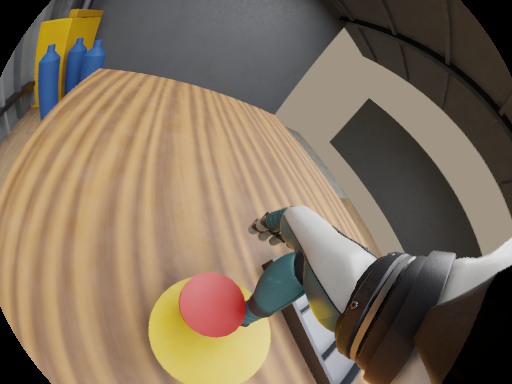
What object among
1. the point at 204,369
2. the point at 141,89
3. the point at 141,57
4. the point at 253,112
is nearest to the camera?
the point at 204,369

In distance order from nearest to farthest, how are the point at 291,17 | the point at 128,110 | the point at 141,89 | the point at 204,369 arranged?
the point at 204,369 < the point at 128,110 < the point at 141,89 < the point at 291,17

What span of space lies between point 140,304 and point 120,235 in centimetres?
10.0

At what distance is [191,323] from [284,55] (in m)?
3.668

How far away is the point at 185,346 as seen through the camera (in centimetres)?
10.1

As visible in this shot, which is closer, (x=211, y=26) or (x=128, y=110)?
(x=128, y=110)

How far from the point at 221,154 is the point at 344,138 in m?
7.903

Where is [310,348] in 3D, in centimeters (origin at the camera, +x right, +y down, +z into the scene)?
(8.9, 25.5, 18.1)

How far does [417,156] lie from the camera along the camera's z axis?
4.197 metres

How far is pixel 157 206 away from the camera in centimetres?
24.7

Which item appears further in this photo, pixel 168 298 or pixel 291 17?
pixel 291 17

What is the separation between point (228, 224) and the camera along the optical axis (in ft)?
1.008

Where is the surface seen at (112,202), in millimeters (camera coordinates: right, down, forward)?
(-227, 17, 199)

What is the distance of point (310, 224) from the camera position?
4.12 inches

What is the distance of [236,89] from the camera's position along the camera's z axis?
283.3 cm

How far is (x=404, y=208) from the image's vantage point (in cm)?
464.3

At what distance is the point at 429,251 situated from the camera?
358.4 cm

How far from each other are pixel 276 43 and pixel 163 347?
3.586m

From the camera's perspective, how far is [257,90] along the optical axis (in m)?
3.004

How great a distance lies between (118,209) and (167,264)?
11.6 cm

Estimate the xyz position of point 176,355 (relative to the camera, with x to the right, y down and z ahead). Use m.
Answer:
(-0.072, 0.149, 0.090)

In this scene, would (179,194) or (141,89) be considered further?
(141,89)

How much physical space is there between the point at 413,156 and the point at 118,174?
756.8cm
